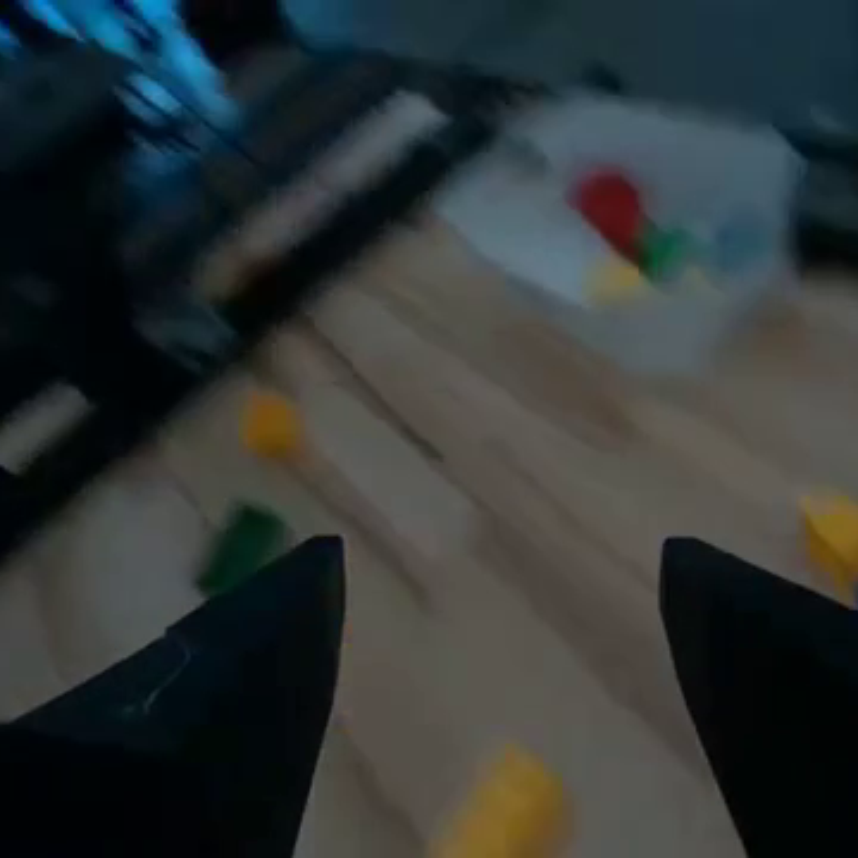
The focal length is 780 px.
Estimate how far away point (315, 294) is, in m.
0.679
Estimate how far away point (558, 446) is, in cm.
46.0
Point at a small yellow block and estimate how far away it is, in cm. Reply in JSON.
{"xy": [272, 425], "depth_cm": 55.4}
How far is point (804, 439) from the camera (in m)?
0.395
